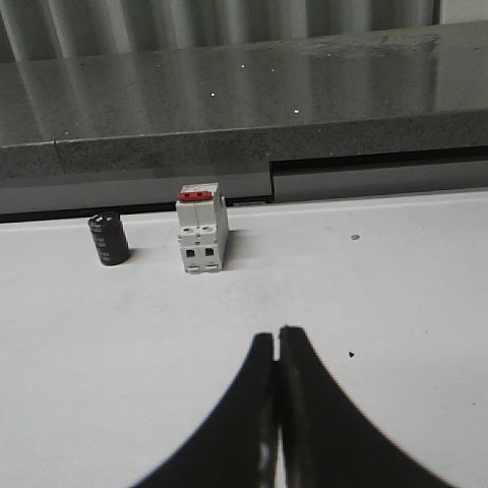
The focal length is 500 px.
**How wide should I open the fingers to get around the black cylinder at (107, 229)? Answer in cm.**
My estimate is 2.9cm.

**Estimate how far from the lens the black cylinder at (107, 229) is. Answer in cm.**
I'd say 47.9cm.

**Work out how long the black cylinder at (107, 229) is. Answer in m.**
I'd guess 0.051m.

